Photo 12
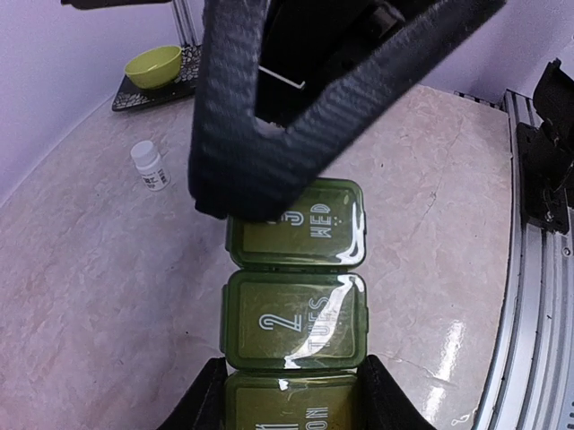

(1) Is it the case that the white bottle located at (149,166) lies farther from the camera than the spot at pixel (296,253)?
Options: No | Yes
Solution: Yes
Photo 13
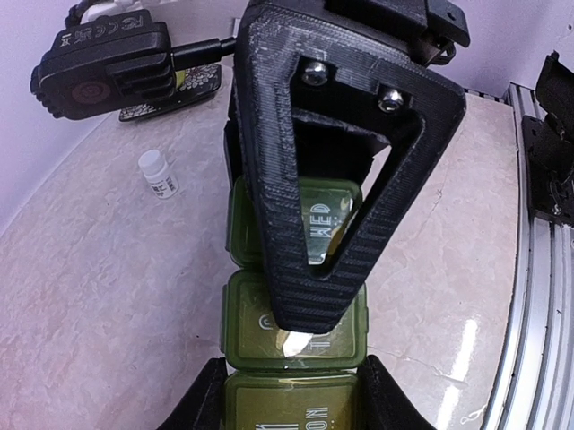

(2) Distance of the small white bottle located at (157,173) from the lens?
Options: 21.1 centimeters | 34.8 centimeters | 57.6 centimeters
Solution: 34.8 centimeters
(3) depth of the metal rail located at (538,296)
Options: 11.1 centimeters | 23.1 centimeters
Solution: 23.1 centimeters
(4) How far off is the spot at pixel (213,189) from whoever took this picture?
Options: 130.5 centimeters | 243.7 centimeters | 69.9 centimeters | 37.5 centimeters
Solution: 37.5 centimeters
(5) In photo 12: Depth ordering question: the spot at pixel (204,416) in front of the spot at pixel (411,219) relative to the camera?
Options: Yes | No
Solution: Yes
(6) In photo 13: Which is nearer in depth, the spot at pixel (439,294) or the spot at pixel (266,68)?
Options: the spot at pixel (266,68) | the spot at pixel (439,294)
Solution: the spot at pixel (266,68)
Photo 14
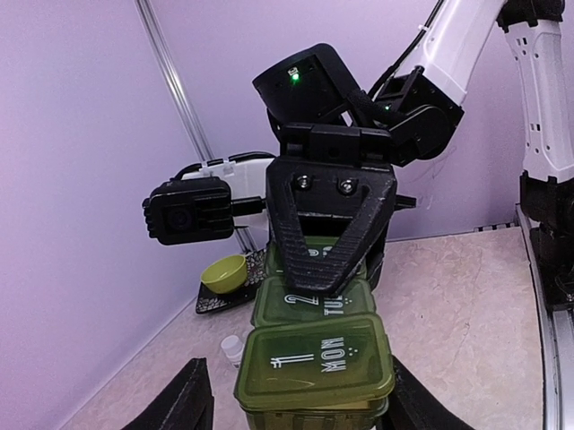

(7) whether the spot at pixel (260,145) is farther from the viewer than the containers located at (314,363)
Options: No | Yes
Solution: Yes
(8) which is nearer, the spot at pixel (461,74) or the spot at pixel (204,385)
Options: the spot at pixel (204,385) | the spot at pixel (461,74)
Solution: the spot at pixel (204,385)
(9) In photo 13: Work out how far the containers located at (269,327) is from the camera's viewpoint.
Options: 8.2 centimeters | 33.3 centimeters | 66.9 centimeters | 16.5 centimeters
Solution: 8.2 centimeters
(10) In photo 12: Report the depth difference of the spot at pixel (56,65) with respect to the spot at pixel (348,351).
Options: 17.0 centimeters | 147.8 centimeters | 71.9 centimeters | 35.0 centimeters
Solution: 35.0 centimeters
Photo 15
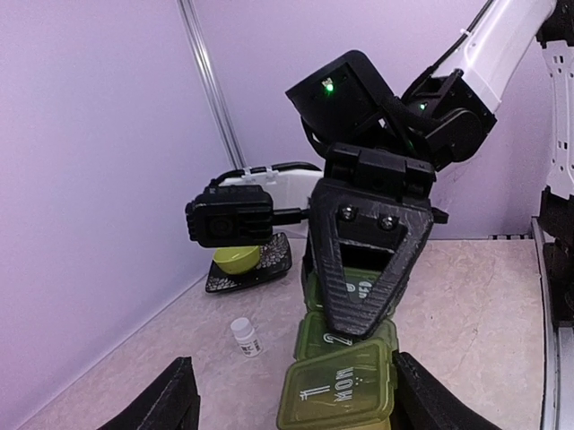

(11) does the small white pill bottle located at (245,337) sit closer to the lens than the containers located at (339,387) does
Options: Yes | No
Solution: No
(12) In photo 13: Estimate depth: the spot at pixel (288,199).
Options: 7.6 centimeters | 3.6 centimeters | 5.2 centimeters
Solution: 7.6 centimeters
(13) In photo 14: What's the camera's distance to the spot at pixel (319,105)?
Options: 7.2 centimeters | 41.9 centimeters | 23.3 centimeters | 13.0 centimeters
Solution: 23.3 centimeters
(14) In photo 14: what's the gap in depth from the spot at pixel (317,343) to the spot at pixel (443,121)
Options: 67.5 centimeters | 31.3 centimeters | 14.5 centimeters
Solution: 14.5 centimeters
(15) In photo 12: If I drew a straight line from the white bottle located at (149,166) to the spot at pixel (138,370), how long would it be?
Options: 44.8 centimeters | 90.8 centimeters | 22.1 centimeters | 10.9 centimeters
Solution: 22.1 centimeters
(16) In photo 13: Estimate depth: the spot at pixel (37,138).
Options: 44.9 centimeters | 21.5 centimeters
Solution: 44.9 centimeters
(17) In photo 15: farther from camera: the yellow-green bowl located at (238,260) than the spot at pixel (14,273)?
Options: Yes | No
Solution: Yes
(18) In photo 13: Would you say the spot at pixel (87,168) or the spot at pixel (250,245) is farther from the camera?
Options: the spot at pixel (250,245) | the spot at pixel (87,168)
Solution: the spot at pixel (87,168)
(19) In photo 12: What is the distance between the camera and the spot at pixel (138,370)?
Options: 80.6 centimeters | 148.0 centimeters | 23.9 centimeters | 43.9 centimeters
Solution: 23.9 centimeters
